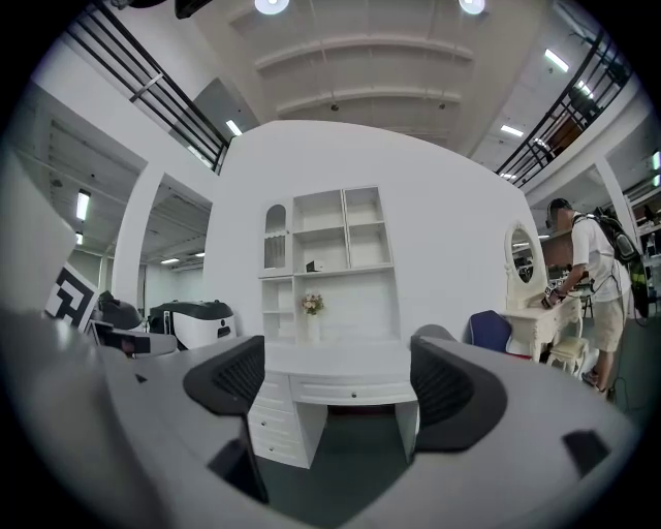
Prompt: Where along the depth axis is pixel (370,325), counting from the camera?
[A] 52.8 centimetres
[B] 116.1 centimetres
[C] 78.3 centimetres
[D] 35.6 centimetres
Response: B

Prompt: How far into the scene is pixel (296,198), counting from the camera?
[A] 121.3 centimetres
[B] 262.4 centimetres
Response: A

Prompt: Which sits in front relative to the camera, pixel (303,397) or pixel (375,124)?
[A] pixel (303,397)
[B] pixel (375,124)
Response: A

Prompt: what is distance between pixel (370,325) and pixel (197,184)
[A] 251.9 centimetres
[B] 740.3 centimetres
[C] 431.9 centimetres
Response: A

